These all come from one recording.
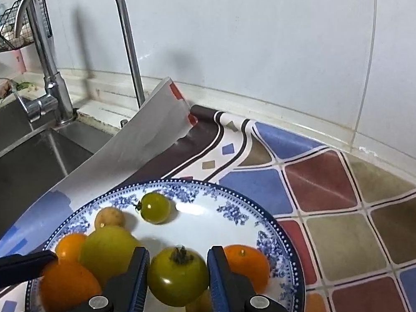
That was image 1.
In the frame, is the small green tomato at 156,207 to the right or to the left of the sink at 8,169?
Right
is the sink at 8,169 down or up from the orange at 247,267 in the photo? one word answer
Up
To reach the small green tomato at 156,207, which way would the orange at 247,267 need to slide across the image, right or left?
Left
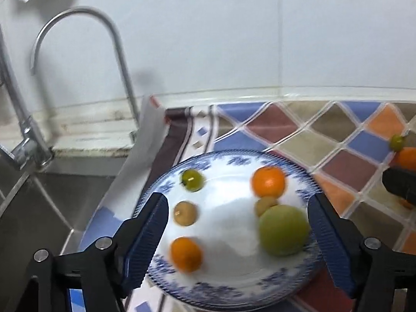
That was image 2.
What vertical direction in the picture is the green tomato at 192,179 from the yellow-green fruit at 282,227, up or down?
Up
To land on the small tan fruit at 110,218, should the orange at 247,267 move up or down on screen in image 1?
Up
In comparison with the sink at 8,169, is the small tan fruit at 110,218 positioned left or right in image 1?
Right
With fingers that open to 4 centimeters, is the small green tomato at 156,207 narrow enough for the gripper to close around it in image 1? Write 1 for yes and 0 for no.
1
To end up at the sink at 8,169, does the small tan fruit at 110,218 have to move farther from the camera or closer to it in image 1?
Farther
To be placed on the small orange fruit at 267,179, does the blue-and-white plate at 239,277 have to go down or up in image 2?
Up
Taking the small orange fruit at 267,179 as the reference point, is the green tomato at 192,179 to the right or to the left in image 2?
Left
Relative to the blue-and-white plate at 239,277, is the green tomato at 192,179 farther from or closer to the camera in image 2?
Farther
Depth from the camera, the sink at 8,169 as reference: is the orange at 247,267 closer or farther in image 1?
Closer
